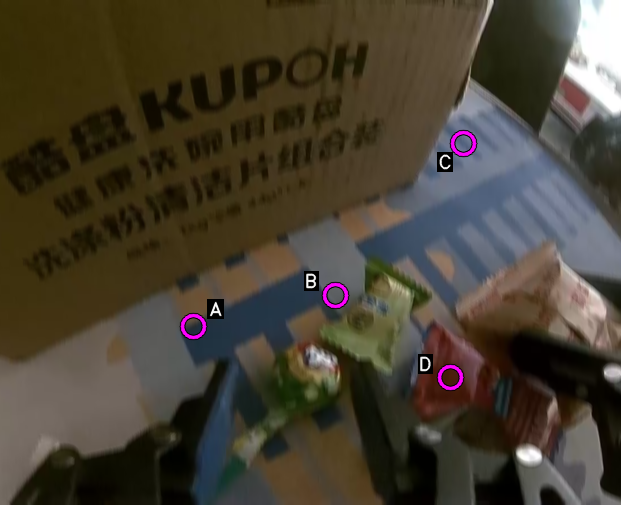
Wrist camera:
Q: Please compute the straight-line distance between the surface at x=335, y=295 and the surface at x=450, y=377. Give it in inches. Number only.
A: 2.3
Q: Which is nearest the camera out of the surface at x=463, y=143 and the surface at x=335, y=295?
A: surface at x=335, y=295
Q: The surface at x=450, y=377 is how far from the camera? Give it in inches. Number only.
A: 4.6
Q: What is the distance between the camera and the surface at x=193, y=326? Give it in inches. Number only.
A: 5.3
